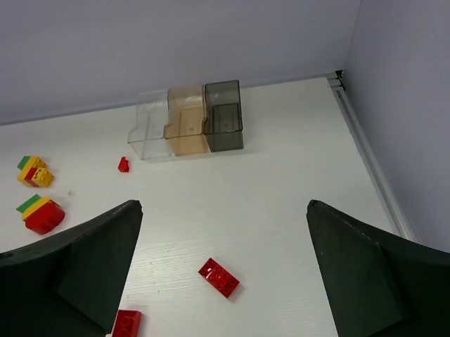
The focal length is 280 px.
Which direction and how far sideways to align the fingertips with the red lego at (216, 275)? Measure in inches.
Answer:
left 0.4 in
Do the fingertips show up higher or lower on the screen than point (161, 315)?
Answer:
higher
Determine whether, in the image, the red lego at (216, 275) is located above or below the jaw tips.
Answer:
below
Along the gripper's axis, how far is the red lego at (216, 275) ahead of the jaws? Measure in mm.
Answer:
approx. 76 mm
